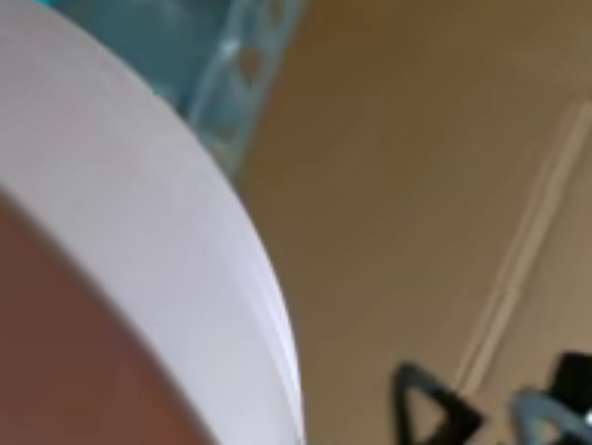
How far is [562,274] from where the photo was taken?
3.781ft

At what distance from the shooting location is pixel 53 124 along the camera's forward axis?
0.263 feet

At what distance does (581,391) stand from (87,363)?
49.1 centimetres

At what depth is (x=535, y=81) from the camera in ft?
3.733

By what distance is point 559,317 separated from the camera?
45.51 inches

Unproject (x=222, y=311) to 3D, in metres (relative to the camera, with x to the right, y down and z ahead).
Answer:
(-0.006, 0.007, 0.081)

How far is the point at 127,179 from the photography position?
3.22 inches

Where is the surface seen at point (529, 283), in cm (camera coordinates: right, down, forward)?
(26.8, 6.9, 115.1)

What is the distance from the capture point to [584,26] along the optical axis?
1135mm

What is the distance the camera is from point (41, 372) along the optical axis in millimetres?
131

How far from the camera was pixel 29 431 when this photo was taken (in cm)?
13.5

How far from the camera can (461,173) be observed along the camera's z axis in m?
1.141

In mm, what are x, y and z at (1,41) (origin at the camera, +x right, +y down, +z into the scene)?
(-26, -16, 86)

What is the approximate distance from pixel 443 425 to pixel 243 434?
528 mm

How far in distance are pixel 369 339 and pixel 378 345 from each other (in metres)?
0.013

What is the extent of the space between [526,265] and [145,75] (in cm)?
75.3
